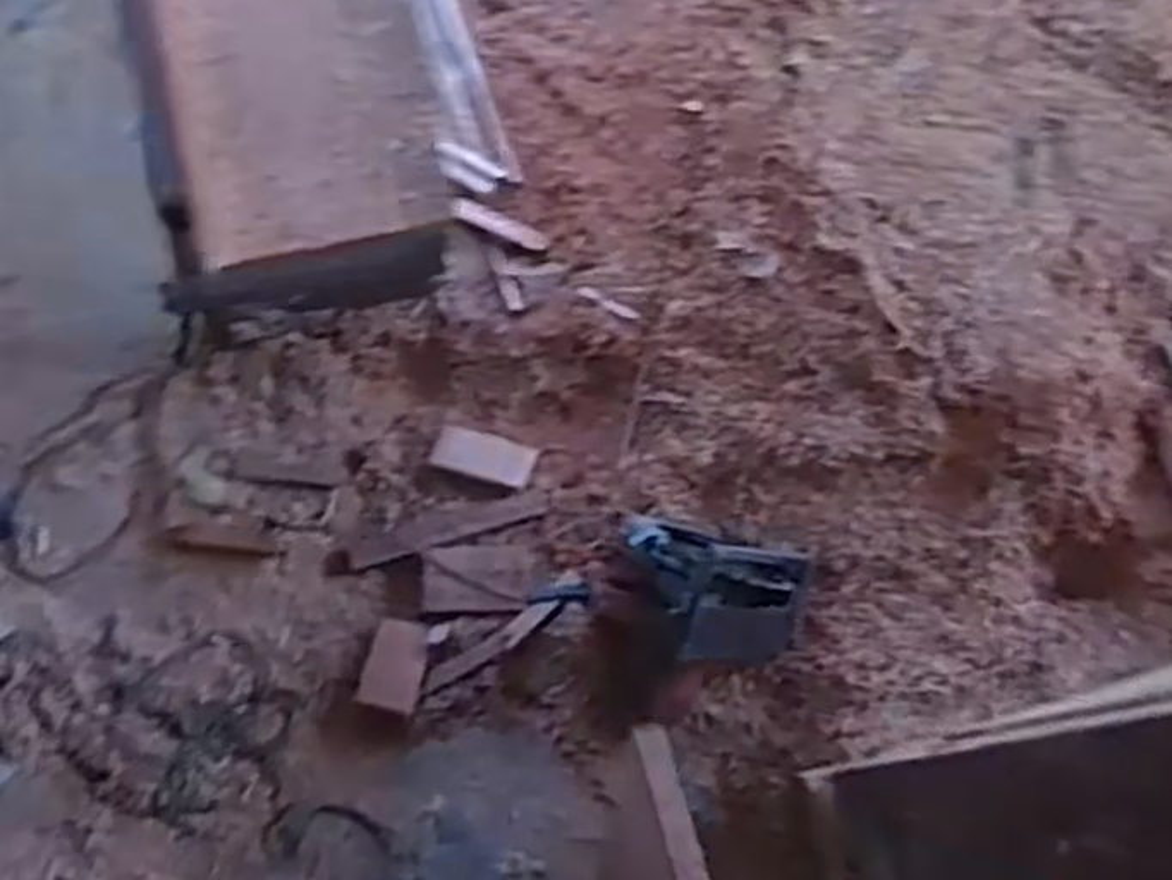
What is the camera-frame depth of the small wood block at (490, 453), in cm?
156.6
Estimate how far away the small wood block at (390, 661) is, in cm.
148.8
